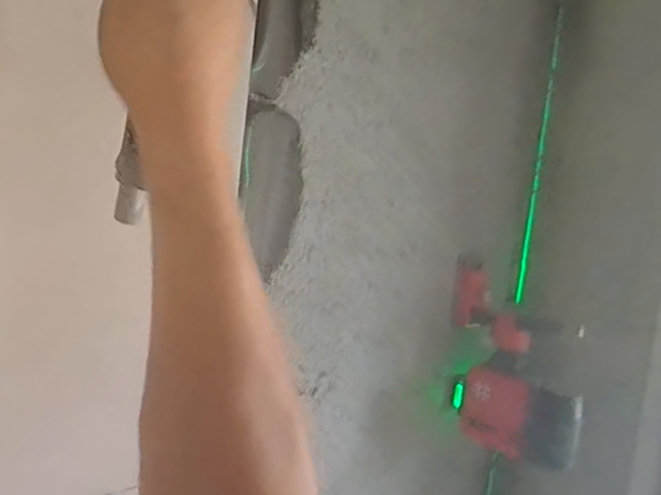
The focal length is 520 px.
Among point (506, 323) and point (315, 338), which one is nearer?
point (315, 338)

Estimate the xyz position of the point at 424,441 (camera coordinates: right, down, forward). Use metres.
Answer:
(0.126, 0.261, 0.712)

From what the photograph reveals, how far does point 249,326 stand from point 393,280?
39.2 cm

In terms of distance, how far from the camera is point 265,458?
0.23 m

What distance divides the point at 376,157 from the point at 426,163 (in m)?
0.09

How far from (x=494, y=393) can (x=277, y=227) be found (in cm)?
38.3

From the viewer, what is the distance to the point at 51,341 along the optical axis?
1.164ft

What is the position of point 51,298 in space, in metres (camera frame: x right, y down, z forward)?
(-0.198, 0.036, 0.354)

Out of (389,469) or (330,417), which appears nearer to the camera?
(330,417)

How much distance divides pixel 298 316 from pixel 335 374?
95 millimetres

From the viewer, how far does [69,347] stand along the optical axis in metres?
0.36

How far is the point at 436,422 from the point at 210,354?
54.5cm

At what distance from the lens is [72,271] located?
1.178 feet

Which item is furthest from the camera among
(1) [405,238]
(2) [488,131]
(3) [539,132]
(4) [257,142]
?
(3) [539,132]

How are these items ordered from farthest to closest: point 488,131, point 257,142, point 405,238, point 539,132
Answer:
point 539,132, point 488,131, point 405,238, point 257,142

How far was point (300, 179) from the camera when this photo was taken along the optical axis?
1.652 ft

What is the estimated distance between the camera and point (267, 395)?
245mm

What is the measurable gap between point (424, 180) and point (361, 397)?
26.9 cm

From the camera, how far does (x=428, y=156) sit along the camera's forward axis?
25.04 inches

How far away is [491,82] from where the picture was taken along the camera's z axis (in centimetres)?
68.6

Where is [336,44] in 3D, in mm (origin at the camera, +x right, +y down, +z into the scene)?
(5, -200, 512)

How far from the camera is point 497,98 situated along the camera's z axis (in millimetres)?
700

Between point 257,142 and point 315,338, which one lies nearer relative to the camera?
point 257,142
